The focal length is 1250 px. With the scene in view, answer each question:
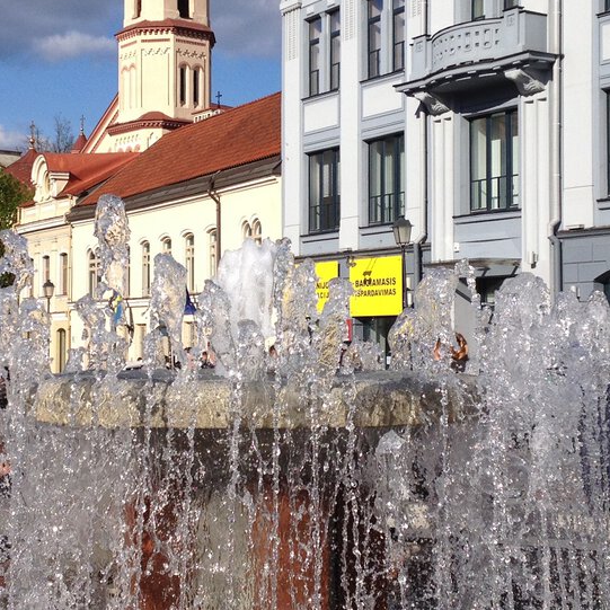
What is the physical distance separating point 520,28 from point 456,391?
21600 millimetres

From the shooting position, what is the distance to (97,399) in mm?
5249

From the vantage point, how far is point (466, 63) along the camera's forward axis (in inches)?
1060

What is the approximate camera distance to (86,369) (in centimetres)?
676

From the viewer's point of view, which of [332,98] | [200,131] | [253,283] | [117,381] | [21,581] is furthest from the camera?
[200,131]

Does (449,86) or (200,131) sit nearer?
(449,86)

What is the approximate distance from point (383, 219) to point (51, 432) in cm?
2497

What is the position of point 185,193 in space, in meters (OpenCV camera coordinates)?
(-4.11, -3.84, 42.88)

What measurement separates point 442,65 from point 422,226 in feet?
13.2

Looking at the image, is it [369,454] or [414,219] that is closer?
[369,454]

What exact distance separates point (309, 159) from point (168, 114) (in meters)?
29.5

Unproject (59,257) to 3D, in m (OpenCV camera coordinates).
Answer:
(-11.01, -2.12, 55.93)

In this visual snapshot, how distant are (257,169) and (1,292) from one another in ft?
99.7

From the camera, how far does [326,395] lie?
16.6ft

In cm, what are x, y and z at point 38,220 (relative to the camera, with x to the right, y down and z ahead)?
(-1218, -387, 5712)

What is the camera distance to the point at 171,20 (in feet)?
209

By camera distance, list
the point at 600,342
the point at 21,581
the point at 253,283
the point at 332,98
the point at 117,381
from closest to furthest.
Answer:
the point at 117,381
the point at 21,581
the point at 600,342
the point at 253,283
the point at 332,98

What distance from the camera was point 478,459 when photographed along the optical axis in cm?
769

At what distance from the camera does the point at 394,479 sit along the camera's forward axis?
21.9 ft

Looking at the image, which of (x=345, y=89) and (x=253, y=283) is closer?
(x=253, y=283)

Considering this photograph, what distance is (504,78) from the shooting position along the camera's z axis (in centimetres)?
2671

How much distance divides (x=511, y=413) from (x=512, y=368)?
54 centimetres

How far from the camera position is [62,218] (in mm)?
54950
